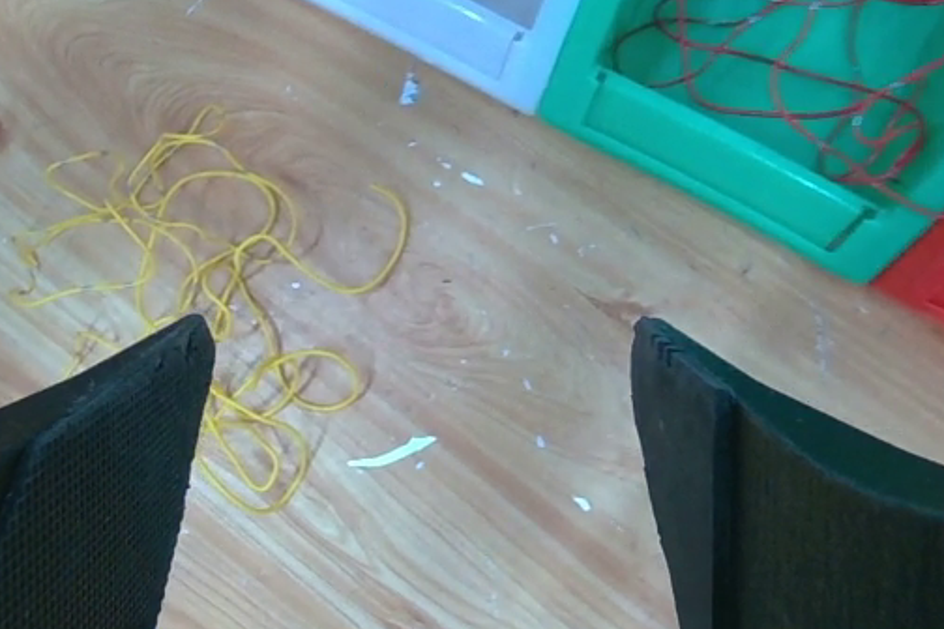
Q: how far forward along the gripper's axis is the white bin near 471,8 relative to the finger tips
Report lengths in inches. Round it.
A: 6 inches in the pointing direction.
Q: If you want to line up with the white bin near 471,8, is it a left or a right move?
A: Right, that's it.
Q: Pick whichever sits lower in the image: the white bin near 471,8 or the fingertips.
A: In the image, the fingertips appear lower than the white bin near 471,8.
